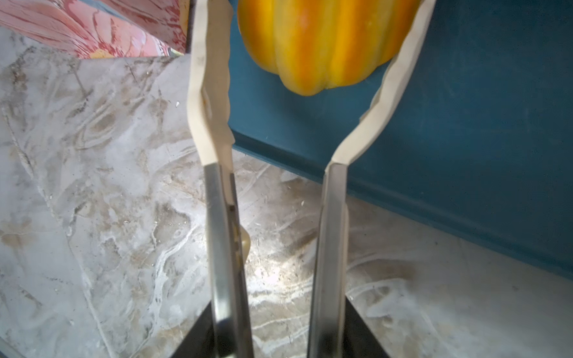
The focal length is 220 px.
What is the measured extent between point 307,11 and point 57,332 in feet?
1.041

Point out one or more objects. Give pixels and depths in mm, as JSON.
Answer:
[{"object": "ridged roll", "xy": [323, 45], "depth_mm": 93}]

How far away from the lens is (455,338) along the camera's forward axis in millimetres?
126

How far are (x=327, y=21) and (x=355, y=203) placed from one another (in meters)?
0.091

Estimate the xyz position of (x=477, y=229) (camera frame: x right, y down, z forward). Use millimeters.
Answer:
(100, 24, 117)

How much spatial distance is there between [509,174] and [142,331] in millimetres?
266

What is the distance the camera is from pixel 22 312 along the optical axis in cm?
20.7

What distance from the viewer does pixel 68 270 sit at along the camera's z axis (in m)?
0.191

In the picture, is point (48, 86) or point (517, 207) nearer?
point (517, 207)

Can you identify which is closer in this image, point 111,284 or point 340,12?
point 340,12

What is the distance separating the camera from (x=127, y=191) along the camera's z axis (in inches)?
6.84

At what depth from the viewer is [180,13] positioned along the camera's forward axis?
0.476 ft

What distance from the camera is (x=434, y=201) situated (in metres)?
0.122

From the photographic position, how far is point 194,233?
0.528 feet

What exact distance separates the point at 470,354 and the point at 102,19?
29.4cm

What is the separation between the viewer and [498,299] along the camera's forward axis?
0.121 metres

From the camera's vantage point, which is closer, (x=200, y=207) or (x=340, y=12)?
(x=340, y=12)

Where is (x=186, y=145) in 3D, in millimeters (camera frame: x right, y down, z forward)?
(-75, -23, 160)
